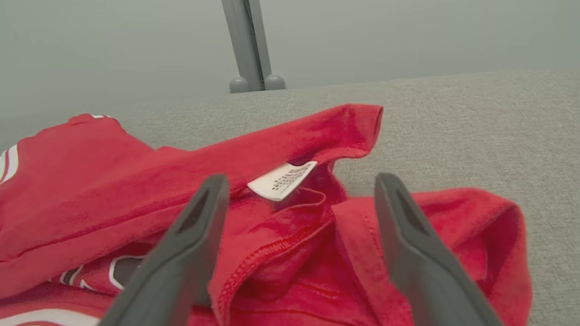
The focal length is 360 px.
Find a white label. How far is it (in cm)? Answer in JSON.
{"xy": [274, 186], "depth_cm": 17.1}
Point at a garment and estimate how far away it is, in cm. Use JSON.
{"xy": [29, 232], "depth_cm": 17.9}
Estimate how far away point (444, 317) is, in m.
0.07
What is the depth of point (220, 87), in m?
0.74
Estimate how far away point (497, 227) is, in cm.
14.0
